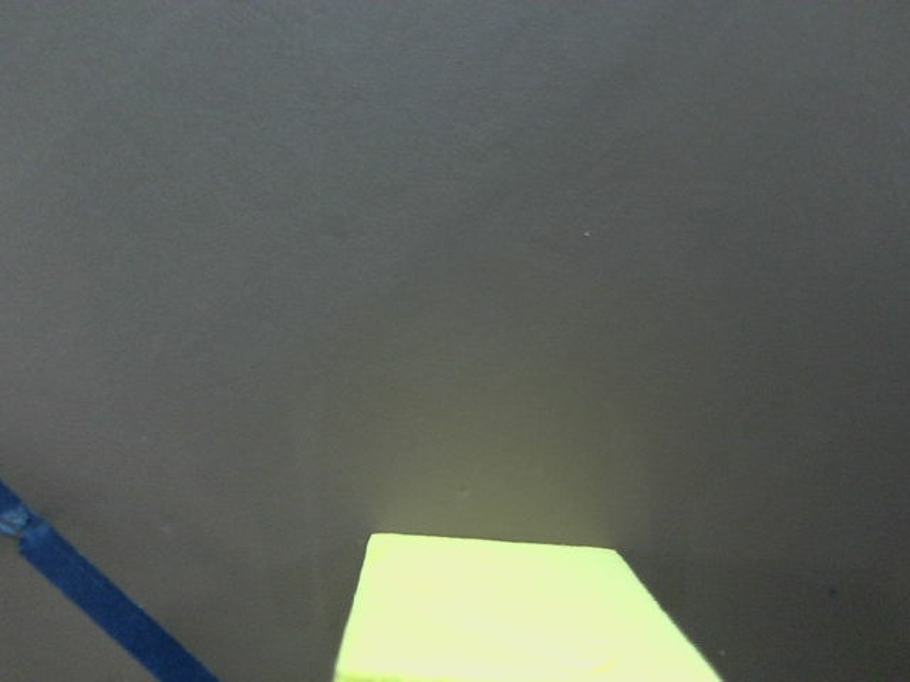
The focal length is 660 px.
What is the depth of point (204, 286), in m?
0.15
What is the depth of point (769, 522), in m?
0.16
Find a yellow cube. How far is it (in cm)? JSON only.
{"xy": [450, 610], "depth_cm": 12.3}
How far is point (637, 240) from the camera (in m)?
0.16
